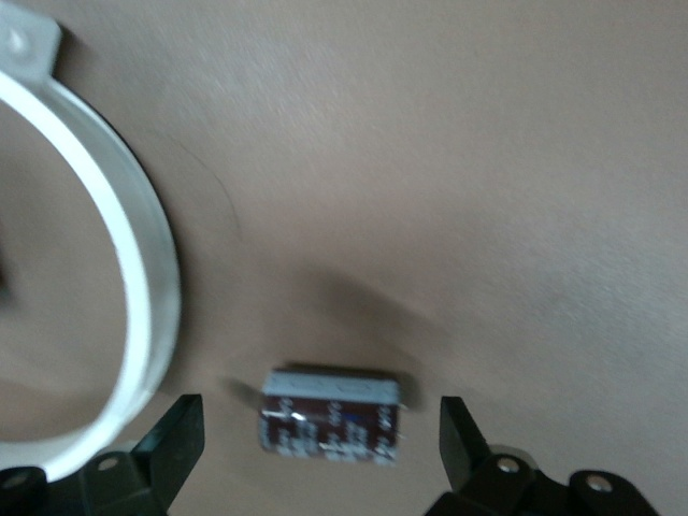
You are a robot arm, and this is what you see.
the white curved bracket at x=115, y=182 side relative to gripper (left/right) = left
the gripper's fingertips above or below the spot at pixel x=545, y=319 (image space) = below
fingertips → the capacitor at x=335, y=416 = 28 millimeters
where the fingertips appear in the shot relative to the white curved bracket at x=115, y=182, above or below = below
